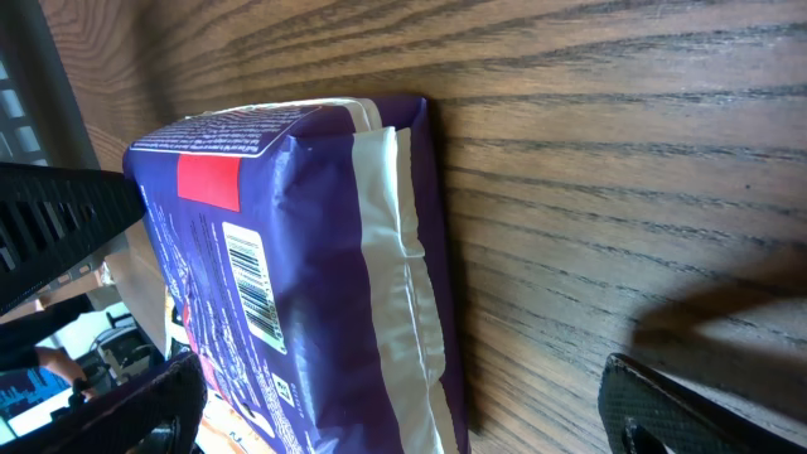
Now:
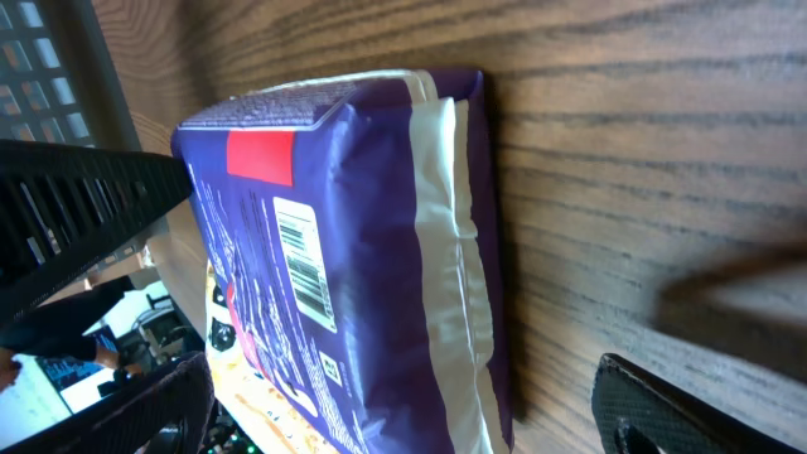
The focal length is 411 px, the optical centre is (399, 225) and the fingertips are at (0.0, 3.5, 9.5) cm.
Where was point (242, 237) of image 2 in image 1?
[195, 260]
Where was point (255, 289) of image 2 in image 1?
[208, 311]
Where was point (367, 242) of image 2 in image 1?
[313, 267]
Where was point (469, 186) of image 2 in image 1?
[415, 207]
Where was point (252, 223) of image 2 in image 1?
[204, 246]
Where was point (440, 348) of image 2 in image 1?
[391, 366]
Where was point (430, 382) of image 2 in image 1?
[382, 399]
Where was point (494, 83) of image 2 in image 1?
[439, 109]
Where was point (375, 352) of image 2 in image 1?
[325, 373]
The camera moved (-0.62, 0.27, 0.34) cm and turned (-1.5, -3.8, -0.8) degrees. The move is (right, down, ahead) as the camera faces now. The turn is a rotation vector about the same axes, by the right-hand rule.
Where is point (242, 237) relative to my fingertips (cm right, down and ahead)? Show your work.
Match in image 1: (195, 260)
Lens distortion: small, but the parallax is too slight for a reliable depth
Depth ≈ 13.0 cm
Right of the camera = (x - centre x) * depth / focal length = (242 - 399) * 13.0 / 411 = -5.0 cm
Down from the camera = (y - centre y) * depth / focal length = (237 - 225) * 13.0 / 411 = 0.4 cm
Offset = (right, down, depth) - fingertips = (-5.0, 0.4, 13.0) - (0.0, 3.5, 9.5) = (-5.0, -3.1, 3.5) cm
Is that point where the fingertips would close? no
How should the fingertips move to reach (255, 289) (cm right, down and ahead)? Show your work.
Match in image 1: (208, 311)
Lens distortion: small
With the camera's turn undone = (208, 311) rotated by (1.5, 3.8, 0.8) degrees = (240, 295)
Parallax in x = 240 - 255 = -15 px
Pixels from centre = 240 - 399 = -159 px
Depth = (focal length * move right - pixels from centre * move ahead) / parallax = (411 * (-0.62) - (-159) * 0.34) / (-15) = (-254.82 - (-54.06)) / (-15) = -200.76 / (-15) = 13.4 cm
Right of the camera = (x - centre x) * depth / focal length = (255 - 399) * 13.4 / 411 = -4.7 cm
Down from the camera = (y - centre y) * depth / focal length = (289 - 225) * 13.4 / 411 = 2.1 cm
Offset = (right, down, depth) - fingertips = (-4.7, 2.1, 13.4) - (0.0, 3.5, 9.5) = (-4.7, -1.4, 3.9) cm
Is that point where the fingertips would close? no
